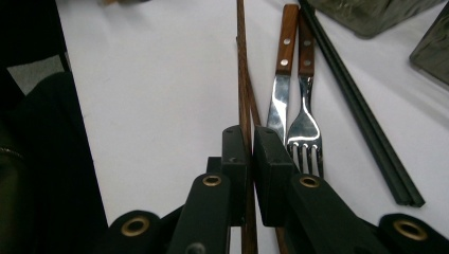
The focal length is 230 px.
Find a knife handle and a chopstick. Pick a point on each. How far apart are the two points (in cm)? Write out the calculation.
Knife handle: at (289, 26), depth ≈ 22.1 cm
Chopstick: at (399, 182), depth ≈ 13.6 cm
Difference in the image plane ≈ 13.6 cm
Depth difference = 22.1 - 13.6 = 8.5 cm
Total distance = sqrt(difference in the image plane^2 + depth difference^2) = sqrt(13.6^2 + 8.5^2) = 16.0 cm
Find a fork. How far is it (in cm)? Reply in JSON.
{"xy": [304, 133], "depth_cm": 16.5}
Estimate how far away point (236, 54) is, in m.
0.227
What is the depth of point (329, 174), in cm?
14.8
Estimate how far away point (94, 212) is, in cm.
23.6
